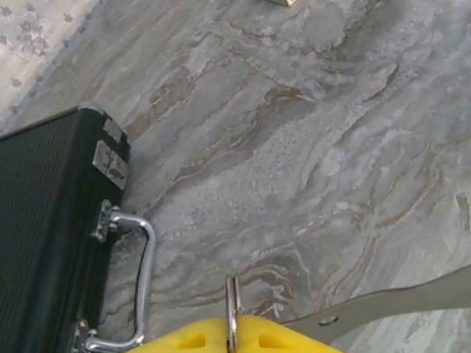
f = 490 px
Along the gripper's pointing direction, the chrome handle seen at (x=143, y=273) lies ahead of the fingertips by 21.0 centimeters.
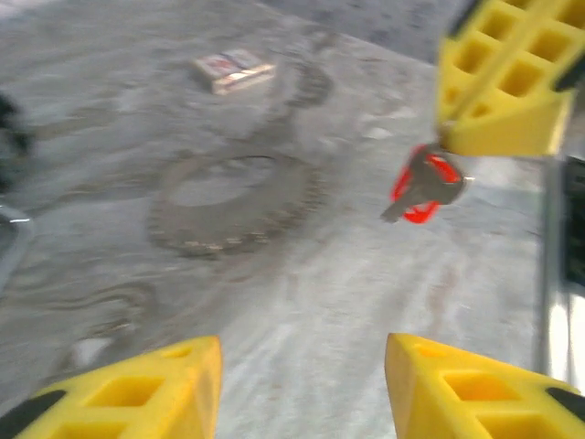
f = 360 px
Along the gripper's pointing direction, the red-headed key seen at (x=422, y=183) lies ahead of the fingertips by 7.4 centimeters.
